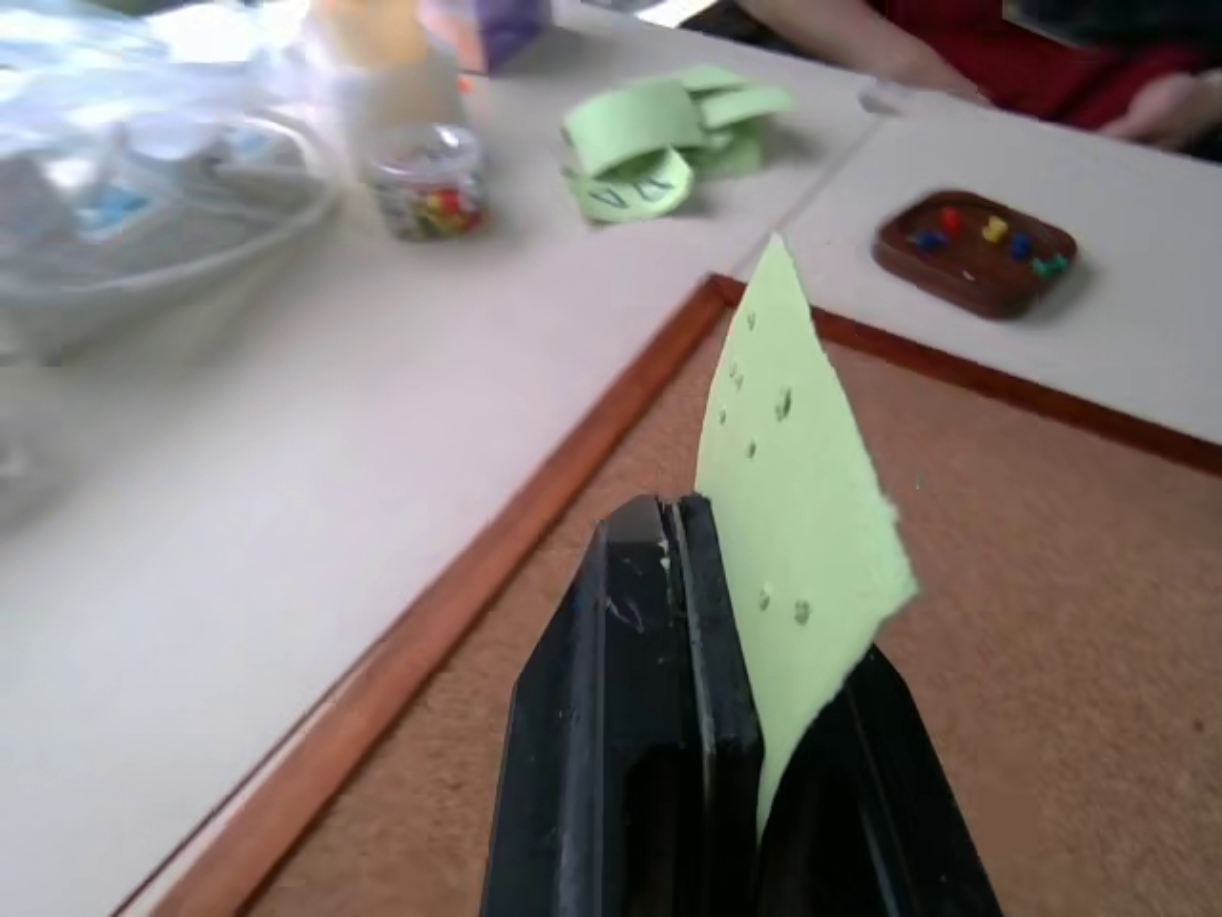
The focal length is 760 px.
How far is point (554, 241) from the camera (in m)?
0.387
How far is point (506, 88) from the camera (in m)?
0.505
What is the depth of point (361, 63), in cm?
36.6
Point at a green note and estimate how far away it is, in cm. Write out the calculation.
Position in the image: (652, 186)
Opposite edges: (578, 201), (694, 176)
Size in pixels = sqrt((694 - 578)**2 + (201 - 176)**2) = 119 px
Actual size ~ 6.5 cm
Distance from the camera = focal length * actual size / size in pixels = 760 * 6.5 / 119 = 41.5 cm
